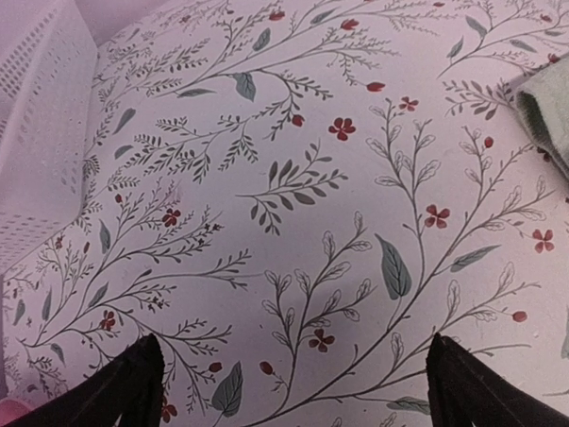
(1) Give the horizontal offset in the image from the fingertips to the small sage-green terry towel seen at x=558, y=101. Roughly is fine. Use a full sentence.
Solution: With respect to the gripper tips, the lateral displacement of the small sage-green terry towel is 150 millimetres right.
(2) What's the image-vertical offset of the small sage-green terry towel from the gripper's line in the wrist camera? Roughly is fine. Use a full sentence.
Solution: The up/down move of the end effector in its own frame that lines it up with the small sage-green terry towel is 77 millimetres up.
(3) If we only count the gripper's forward direction, how far is the small sage-green terry towel from the fingertips? Roughly is fine. Use a full sentence.
Solution: Only counting the approach direction, the small sage-green terry towel is forward of the fingertip plane by 84 millimetres.
